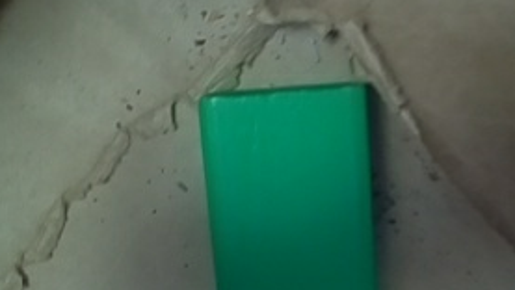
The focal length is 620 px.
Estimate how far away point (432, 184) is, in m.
0.116
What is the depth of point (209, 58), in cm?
11.8
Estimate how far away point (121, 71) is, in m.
0.119
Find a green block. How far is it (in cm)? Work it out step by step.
Position in the image: (285, 151)
Edge pixels: (214, 258), (372, 246)
Size in pixels = √((372 − 214)² + (258 − 246)²) = 158 px
Actual size ≈ 2.8 cm
Depth = focal length × actual size ÷ size in pixels = 620 × 2.8 ÷ 158 = 11.0 cm
